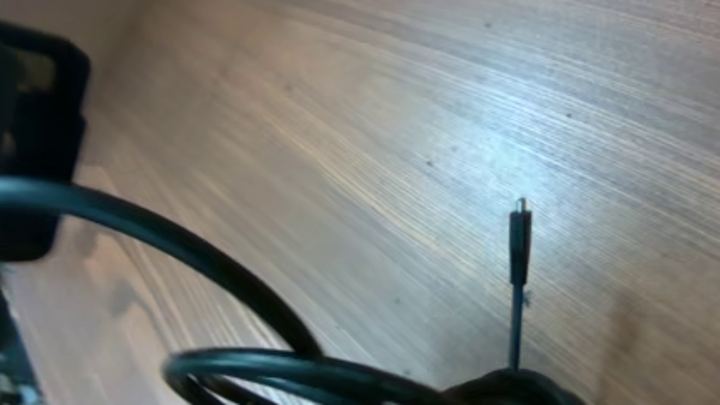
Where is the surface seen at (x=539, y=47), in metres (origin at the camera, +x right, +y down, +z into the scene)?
(0.130, -0.112, 0.398)

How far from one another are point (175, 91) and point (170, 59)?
0.06 metres

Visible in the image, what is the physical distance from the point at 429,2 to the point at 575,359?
0.32m

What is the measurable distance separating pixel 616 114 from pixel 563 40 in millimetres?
74

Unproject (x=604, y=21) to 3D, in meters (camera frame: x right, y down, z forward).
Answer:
(0.167, -0.124, 0.372)

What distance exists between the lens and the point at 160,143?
0.68 meters

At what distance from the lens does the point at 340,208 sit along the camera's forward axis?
46.9 cm

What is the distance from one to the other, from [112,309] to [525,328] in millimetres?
484

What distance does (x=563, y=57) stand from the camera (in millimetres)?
383

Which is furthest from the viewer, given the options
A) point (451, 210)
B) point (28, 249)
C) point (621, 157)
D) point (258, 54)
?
point (258, 54)

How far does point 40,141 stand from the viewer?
0.18 metres

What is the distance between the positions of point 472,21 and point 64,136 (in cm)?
33.9

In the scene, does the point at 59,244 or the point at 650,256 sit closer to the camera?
the point at 650,256

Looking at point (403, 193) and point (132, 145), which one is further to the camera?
point (132, 145)

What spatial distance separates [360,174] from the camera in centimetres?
46.8

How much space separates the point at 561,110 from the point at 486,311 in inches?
5.73

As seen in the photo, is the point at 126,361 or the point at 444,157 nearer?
the point at 444,157

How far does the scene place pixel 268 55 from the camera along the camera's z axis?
60.4 centimetres

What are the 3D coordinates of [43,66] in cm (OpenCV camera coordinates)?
(-9.2, -4.0, 17.7)

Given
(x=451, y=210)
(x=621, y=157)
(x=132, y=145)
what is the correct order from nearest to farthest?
(x=621, y=157) < (x=451, y=210) < (x=132, y=145)

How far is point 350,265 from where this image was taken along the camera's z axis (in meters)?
0.44

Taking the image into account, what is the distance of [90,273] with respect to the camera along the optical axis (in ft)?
2.27

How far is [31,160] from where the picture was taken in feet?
0.61
